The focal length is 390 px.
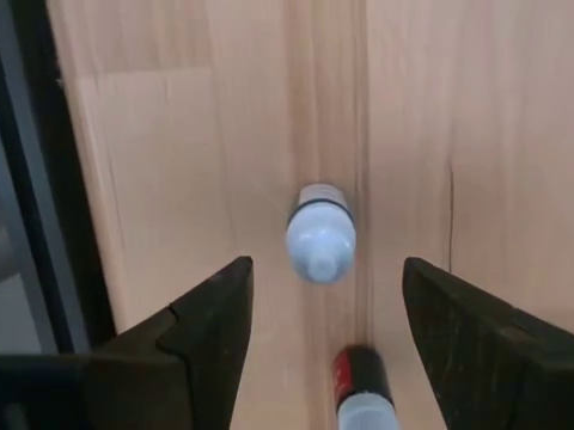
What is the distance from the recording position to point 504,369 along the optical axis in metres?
0.06

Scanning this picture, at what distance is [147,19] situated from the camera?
0.370 ft

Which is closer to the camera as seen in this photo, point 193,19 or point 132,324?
point 193,19

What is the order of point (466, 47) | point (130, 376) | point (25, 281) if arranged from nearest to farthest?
point (130, 376), point (466, 47), point (25, 281)

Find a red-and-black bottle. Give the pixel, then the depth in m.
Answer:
[361, 394], 0.117 m

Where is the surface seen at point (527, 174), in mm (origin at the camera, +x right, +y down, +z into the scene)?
(76, -13, 119)

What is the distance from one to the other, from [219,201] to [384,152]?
55 mm

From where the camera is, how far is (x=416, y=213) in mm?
124

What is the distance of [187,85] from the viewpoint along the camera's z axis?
0.384ft

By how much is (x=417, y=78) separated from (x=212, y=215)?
7.6 centimetres

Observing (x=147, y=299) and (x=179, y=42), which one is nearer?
(x=179, y=42)

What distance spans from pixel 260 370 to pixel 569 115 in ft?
0.44

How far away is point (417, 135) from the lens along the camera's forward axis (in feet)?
0.38

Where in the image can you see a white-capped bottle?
(322, 233)

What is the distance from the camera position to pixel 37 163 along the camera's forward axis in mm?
124

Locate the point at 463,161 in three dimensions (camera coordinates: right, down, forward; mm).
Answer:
(55, -17, 119)

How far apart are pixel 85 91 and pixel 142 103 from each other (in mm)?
18

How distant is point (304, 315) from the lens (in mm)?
136

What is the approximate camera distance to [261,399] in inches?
5.76
